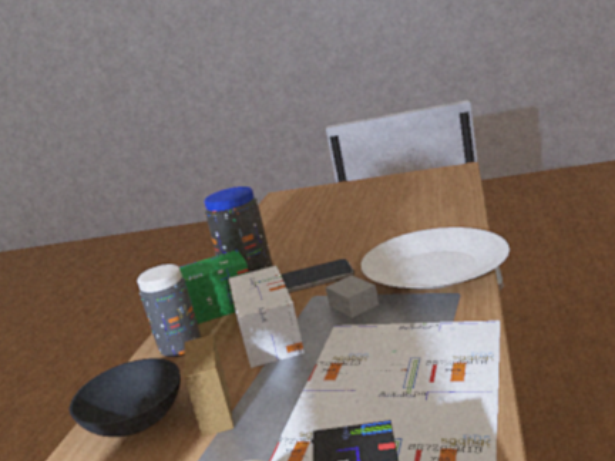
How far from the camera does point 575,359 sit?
2.001 meters

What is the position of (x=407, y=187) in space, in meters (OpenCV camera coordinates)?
(0.216, -0.094, 1.369)

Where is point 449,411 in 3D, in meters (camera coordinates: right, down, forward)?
(0.141, 0.181, 0.631)

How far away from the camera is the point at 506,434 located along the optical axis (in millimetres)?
587

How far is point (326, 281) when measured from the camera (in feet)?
3.206

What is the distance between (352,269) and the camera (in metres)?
0.991

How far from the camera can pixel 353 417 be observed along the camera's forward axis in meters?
0.650

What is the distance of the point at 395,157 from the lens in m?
1.905

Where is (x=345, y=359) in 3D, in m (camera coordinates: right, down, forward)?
(0.045, 0.157, 0.760)

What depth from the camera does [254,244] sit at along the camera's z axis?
1.007 m

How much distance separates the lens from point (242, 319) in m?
0.761

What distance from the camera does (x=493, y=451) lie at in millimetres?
568
